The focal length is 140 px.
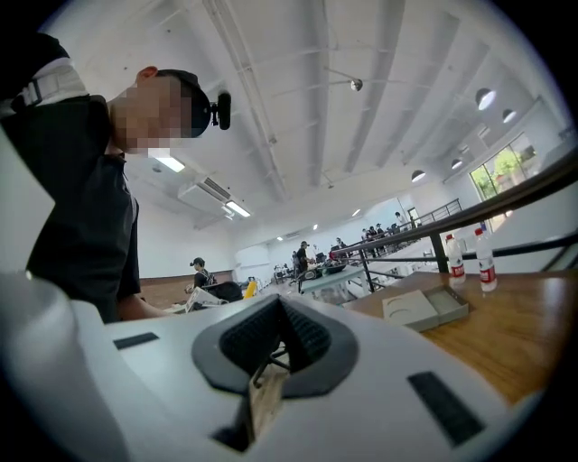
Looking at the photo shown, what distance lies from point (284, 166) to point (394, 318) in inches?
155.74

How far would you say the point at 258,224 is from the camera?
5.186m

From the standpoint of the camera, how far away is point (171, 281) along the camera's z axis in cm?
248.9

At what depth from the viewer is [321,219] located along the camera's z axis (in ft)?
15.505

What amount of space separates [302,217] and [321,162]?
1993 mm

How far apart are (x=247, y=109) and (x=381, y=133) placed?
3.897 metres

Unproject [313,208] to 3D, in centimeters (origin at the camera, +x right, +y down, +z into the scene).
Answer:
(113.9, -77.7, 482.9)

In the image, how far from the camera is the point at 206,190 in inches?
96.16

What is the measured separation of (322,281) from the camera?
1.673 m

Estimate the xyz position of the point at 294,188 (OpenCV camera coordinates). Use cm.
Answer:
(45.2, -154.6, 483.8)

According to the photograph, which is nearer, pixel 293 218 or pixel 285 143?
pixel 285 143

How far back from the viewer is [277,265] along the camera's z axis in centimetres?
567.9

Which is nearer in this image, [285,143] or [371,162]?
[285,143]

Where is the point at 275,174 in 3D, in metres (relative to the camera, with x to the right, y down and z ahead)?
(-0.181, -1.523, 3.551)

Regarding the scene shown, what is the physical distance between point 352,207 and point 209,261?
5184 mm

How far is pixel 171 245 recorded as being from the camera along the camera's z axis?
9.096 feet

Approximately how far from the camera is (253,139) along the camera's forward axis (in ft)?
7.948

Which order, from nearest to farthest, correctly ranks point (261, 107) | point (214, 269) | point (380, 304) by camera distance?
point (380, 304), point (261, 107), point (214, 269)

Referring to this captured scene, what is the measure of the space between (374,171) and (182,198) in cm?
616.0

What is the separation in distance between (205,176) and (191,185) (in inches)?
13.59

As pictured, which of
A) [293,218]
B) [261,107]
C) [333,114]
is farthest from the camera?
[293,218]

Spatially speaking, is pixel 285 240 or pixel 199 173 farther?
pixel 285 240

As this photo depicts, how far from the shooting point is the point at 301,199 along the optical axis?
497.2 centimetres
